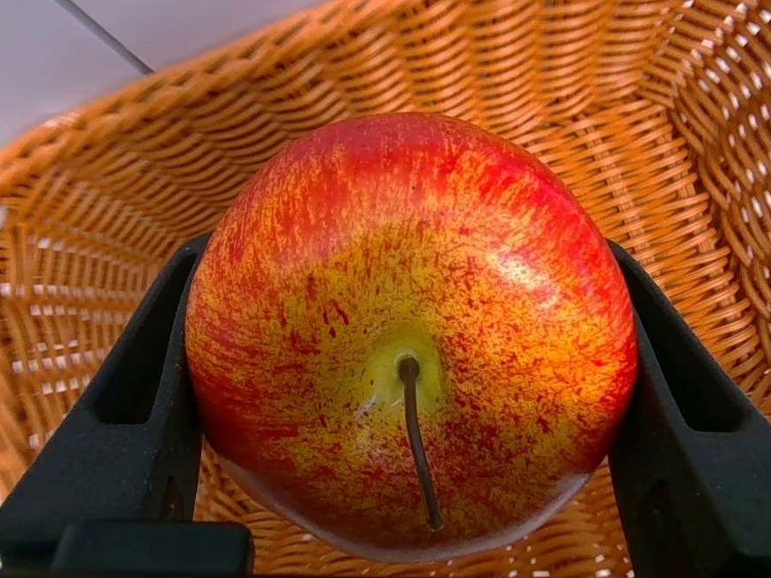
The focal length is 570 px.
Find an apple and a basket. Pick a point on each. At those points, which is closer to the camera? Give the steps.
Apple: pixel (411, 321), depth: about 8.3 cm
Basket: pixel (687, 76), depth: about 21.3 cm
Compare the depths: 8.3 < 21.3
Answer: apple
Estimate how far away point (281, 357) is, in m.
0.085
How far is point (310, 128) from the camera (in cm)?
21.6
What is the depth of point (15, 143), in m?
0.198
